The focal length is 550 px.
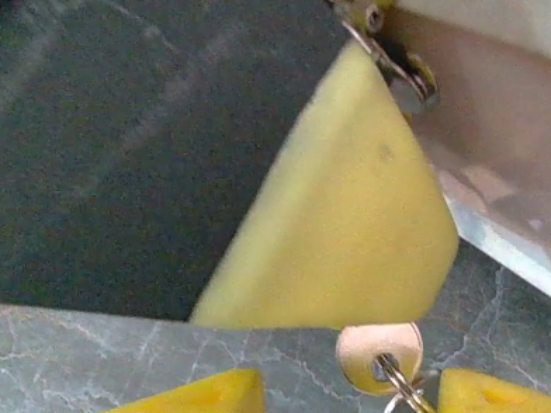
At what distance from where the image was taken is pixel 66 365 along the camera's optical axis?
0.20 m

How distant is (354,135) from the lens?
0.06 m

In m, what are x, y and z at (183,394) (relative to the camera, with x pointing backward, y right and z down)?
(-0.083, -0.013, 0.027)

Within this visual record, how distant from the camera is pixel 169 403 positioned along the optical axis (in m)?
0.08

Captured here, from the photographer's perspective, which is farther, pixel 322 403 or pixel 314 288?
pixel 322 403

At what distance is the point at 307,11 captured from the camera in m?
0.06

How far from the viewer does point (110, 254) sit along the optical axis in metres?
0.06

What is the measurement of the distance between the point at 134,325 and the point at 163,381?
0.03 meters

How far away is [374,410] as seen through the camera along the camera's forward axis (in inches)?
5.83

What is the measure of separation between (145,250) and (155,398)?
0.112 feet

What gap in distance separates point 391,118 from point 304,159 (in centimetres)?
1.2

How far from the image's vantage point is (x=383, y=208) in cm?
6.6

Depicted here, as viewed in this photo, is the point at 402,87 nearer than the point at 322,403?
Yes

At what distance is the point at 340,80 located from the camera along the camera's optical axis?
60 mm

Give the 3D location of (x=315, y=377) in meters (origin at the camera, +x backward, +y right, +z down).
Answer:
(-0.160, 0.012, 0.049)

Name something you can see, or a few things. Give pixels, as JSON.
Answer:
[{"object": "thin wire ring", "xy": [406, 394]}, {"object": "small brownish metal key", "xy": [380, 354]}]

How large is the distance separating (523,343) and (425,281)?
0.08 metres

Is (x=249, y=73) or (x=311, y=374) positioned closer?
(x=249, y=73)
